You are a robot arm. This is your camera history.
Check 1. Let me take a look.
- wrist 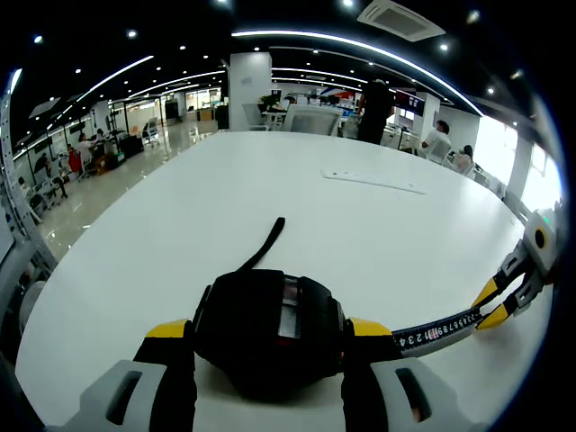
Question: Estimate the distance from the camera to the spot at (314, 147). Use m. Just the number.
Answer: 0.62

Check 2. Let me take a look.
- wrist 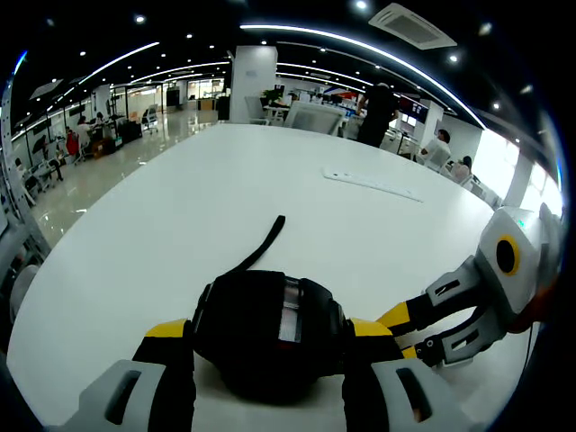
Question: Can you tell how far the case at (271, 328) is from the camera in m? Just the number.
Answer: 0.07

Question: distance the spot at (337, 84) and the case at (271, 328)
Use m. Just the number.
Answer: 6.76

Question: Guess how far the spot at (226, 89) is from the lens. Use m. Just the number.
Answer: 4.28

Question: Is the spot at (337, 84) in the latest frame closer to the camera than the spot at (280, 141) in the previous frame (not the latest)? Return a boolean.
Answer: False

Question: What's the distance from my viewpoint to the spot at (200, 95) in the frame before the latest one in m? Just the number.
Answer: 4.54

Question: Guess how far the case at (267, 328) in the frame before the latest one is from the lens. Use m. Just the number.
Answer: 0.07

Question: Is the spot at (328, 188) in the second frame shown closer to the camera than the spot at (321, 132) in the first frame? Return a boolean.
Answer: True

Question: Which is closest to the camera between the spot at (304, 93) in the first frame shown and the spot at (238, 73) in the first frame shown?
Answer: spot at (238, 73) in the first frame shown

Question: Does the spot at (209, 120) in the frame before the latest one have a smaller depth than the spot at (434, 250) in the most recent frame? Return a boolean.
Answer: False

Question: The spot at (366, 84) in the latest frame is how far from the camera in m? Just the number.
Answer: 4.28

